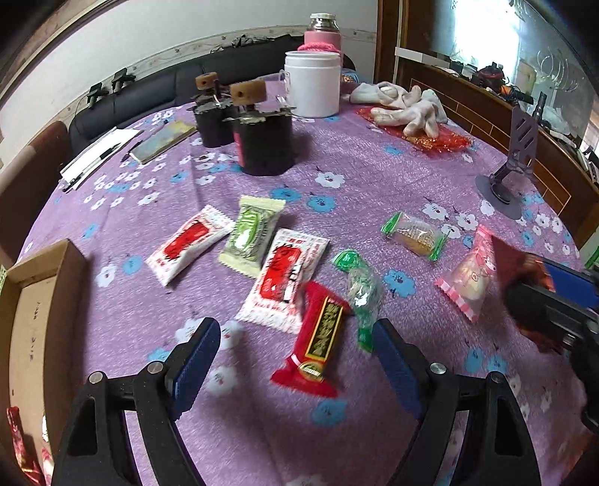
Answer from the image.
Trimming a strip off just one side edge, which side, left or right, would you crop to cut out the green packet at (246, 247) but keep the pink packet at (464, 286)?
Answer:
left
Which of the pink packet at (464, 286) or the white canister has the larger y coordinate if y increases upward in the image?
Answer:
the white canister
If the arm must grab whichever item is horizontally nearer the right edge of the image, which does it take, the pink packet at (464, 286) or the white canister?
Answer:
the pink packet
